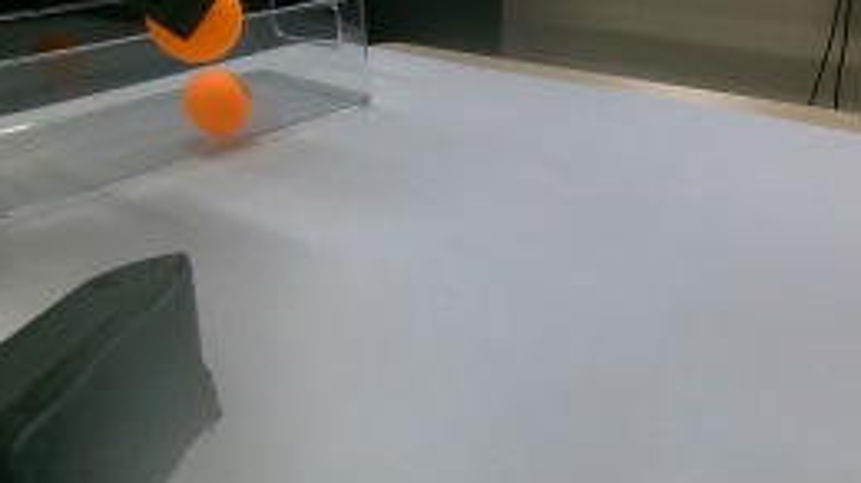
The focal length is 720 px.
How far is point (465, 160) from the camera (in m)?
0.40
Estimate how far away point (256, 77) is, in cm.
43.7
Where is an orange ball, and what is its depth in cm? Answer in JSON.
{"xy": [216, 90], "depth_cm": 41.6}
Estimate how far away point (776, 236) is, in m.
0.30
